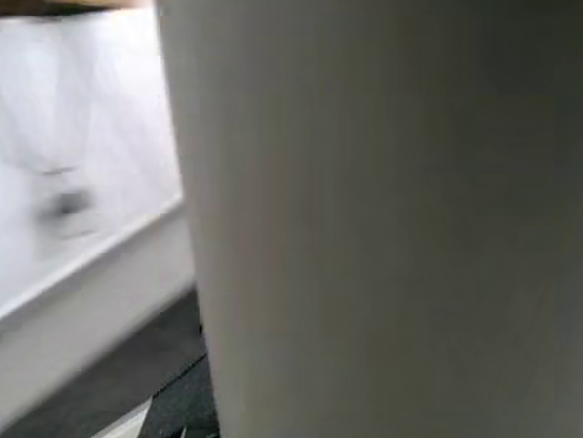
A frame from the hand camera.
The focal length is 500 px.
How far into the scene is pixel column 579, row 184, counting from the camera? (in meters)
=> 0.043 meters.
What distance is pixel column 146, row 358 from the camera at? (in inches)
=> 13.5 inches.
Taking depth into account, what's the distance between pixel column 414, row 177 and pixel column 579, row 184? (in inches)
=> 0.6 inches.
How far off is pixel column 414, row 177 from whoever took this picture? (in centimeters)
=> 4.4 centimeters.
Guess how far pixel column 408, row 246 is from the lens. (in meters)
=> 0.046 meters.
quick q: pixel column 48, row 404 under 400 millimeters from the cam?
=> Yep.
